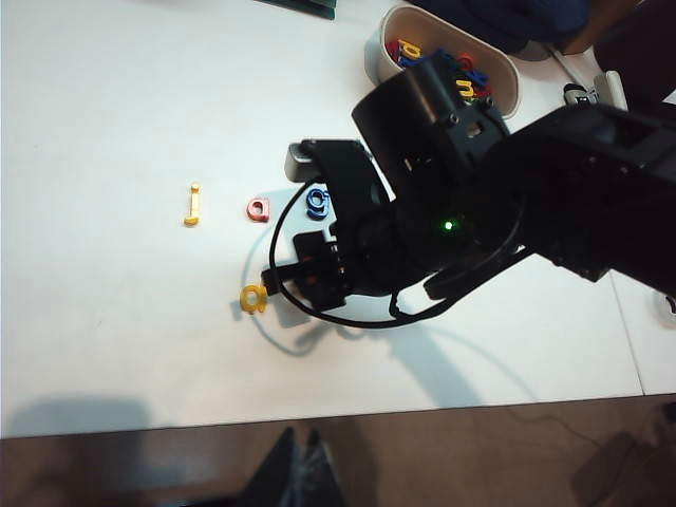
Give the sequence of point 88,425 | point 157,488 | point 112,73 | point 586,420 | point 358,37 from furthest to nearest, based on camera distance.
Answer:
point 586,420, point 157,488, point 358,37, point 112,73, point 88,425

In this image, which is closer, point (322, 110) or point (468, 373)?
point (468, 373)

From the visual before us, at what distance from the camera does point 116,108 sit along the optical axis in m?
0.459

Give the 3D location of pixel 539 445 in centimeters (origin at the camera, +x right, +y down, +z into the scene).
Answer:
(48.9, 48.5, 122.8)

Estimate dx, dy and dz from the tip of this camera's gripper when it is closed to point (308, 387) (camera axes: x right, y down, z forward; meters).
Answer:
(-0.024, 0.079, 0.330)

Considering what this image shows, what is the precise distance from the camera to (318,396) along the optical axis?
424 millimetres

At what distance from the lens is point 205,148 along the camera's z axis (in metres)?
0.475

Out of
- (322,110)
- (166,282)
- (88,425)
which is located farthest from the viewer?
(322,110)

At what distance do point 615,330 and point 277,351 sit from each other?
41.0 cm

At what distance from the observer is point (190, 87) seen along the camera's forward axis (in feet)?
1.622

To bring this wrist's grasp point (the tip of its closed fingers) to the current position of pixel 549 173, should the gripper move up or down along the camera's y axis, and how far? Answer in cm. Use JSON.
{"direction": "up", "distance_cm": 7.2}

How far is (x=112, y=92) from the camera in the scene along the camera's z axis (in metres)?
0.463

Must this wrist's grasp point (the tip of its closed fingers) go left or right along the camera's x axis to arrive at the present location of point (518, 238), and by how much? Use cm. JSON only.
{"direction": "right", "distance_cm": 8.8}

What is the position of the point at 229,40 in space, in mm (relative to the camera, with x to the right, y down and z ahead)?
(-130, -237, 533)

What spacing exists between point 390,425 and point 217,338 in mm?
804

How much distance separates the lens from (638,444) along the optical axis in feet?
4.404

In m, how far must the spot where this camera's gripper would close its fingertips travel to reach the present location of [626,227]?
0.156

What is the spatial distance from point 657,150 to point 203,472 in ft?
3.045

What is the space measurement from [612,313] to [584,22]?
395mm

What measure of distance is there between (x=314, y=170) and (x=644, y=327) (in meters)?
0.480

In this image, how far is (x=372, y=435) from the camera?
109.2cm

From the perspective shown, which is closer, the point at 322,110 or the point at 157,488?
the point at 322,110

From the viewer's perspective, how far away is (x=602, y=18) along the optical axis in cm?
67.9

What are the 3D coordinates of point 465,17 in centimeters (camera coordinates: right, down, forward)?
(15.9, -31.9, 64.8)

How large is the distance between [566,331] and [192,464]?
0.712m

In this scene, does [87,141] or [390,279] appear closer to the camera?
[390,279]

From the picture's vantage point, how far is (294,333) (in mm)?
437
